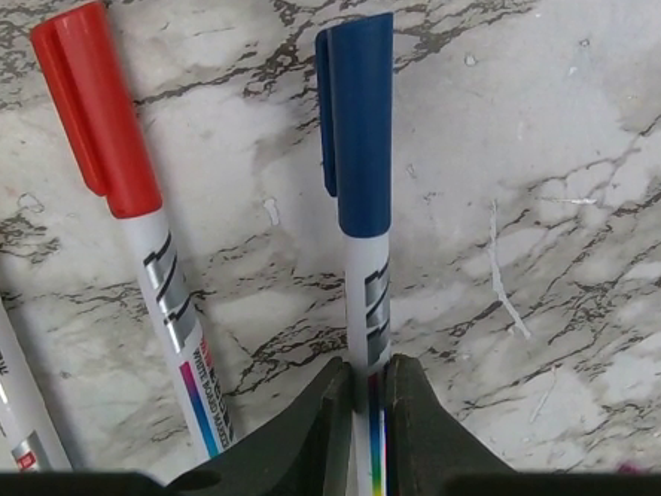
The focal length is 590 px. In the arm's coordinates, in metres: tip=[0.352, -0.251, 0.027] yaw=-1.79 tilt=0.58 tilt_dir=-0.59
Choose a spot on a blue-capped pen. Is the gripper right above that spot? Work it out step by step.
Blue-capped pen: pixel (355, 51)
Where the gripper would land: (370, 369)
Error right in the image ≈ -0.007 m
Error up in the image ≈ 0.073 m
Image right, in the arm's axes = (cos(yaw), sin(yaw)) = (cos(-1.79), sin(-1.79)) = (-0.217, -0.976)
Image up, in the arm's axes = (-sin(yaw), cos(yaw)) = (0.976, -0.217)
Move = error right × image right + error up × image up = -0.007 × (-0.217, -0.976) + 0.073 × (0.976, -0.217) = (0.073, -0.009) m
Goal = tip + move = (0.352, -0.251) + (0.073, -0.009) = (0.425, -0.260) m
Length of the move = √(0.073² + (-0.009)²) = 0.074 m
Lined up (within 0.02 m)? 0.074 ≥ 0.02, so no
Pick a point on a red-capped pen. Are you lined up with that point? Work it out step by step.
Red-capped pen: pixel (73, 43)
Where the gripper would land: (370, 369)
Error right in the image ≈ -0.056 m
Error up in the image ≈ 0.077 m
Image right, in the arm's axes = (cos(yaw), sin(yaw)) = (cos(-1.79), sin(-1.79)) = (-0.217, -0.976)
Image up, in the arm's axes = (-sin(yaw), cos(yaw)) = (0.976, -0.217)
Move = error right × image right + error up × image up = -0.056 × (-0.217, -0.976) + 0.077 × (0.976, -0.217) = (0.087, 0.038) m
Goal = tip + move = (0.352, -0.251) + (0.087, 0.038) = (0.439, -0.213) m
Length of the move = √(0.087² + 0.038²) = 0.095 m
Lined up (within 0.02 m)? 0.095 ≥ 0.02, so no
